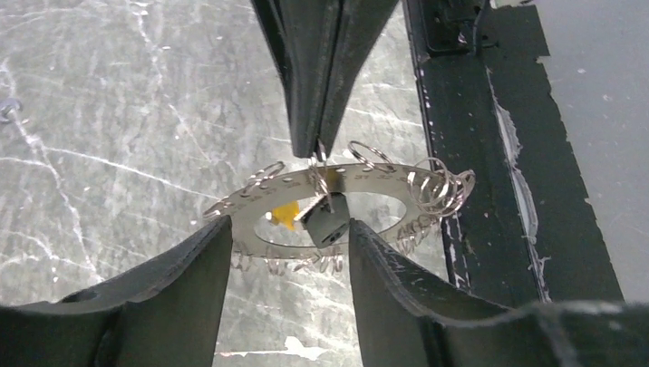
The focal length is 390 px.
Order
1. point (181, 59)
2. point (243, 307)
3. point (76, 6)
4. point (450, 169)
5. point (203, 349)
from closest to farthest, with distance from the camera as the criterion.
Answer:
point (203, 349), point (243, 307), point (450, 169), point (181, 59), point (76, 6)

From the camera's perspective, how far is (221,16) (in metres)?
0.46

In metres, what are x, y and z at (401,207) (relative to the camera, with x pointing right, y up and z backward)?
(0.066, -0.021, -0.346)

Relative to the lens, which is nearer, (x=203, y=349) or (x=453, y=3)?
(x=203, y=349)

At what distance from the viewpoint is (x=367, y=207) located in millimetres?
352

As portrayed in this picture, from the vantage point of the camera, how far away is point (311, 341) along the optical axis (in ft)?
1.03

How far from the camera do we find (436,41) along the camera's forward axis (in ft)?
1.31

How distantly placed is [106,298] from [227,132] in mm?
341

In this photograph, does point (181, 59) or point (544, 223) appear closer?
point (544, 223)

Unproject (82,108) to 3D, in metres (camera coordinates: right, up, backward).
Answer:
(-0.281, 0.087, -0.437)

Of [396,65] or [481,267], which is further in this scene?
[396,65]

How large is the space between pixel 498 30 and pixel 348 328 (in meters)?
0.33

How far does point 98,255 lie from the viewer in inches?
14.38

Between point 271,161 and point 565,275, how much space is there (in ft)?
0.87

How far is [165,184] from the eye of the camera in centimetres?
38.6

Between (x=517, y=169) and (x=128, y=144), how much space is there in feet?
1.26

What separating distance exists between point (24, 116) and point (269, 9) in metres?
0.45

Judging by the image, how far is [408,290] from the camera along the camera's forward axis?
0.08 m

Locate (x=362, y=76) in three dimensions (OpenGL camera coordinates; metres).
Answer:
(0.038, 0.111, -0.406)

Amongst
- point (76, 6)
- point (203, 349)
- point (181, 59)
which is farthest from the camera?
point (76, 6)

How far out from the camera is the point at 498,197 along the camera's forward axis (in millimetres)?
339

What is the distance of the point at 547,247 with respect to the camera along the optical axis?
1.041 ft

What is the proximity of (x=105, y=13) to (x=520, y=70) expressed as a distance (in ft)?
1.65
